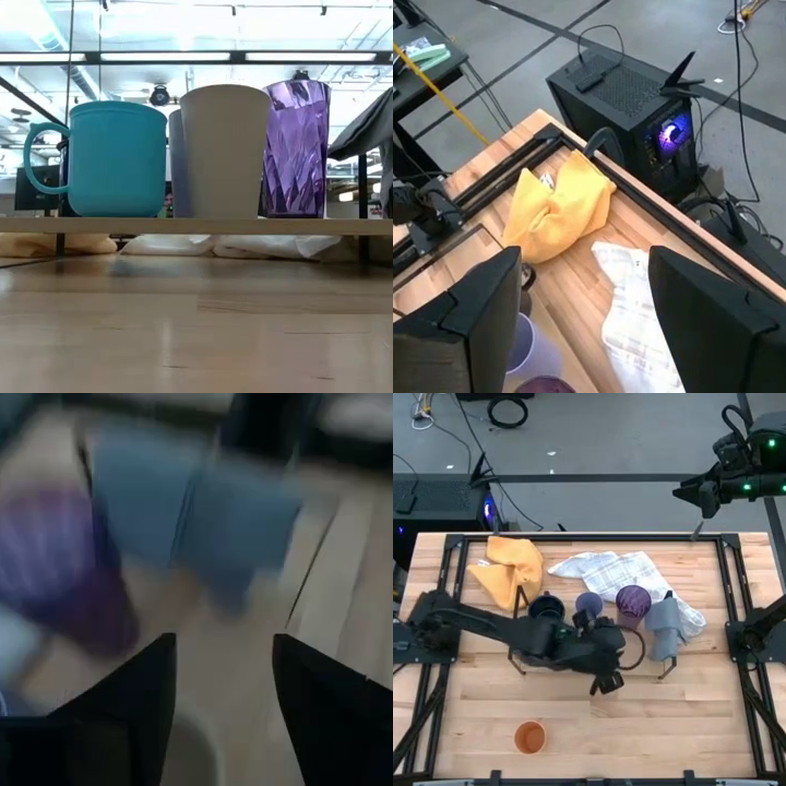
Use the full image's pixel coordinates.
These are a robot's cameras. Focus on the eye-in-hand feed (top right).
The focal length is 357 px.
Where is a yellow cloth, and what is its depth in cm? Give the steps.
Pixel: (555, 207)
Endpoints: (502, 236), (602, 173)
Span in the image = √((602 - 502)² + (236 - 173)²) = 118 px
Real span ≈ 24.6 cm
Depth = focal length · real span / span in the image = 357 · 24.6 / 118 = 74.4 cm
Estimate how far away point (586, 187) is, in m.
0.722
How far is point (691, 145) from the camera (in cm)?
130.8
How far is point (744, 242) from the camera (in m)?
0.927
